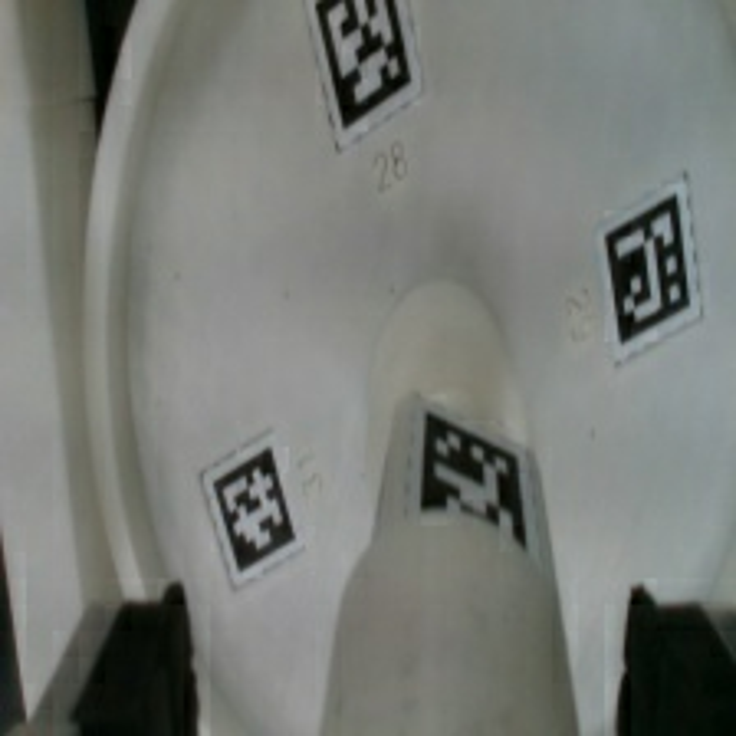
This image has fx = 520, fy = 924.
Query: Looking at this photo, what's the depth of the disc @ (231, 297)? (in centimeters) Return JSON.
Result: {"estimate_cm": 15.2}
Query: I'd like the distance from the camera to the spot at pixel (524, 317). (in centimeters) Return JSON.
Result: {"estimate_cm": 15.3}
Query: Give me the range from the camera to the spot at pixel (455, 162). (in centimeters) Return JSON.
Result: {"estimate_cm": 14.5}
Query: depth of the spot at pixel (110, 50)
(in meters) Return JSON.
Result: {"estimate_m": 0.143}
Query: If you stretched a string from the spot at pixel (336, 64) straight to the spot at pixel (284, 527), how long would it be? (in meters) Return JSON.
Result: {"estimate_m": 0.081}
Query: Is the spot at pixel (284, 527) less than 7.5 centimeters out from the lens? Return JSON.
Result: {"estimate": false}
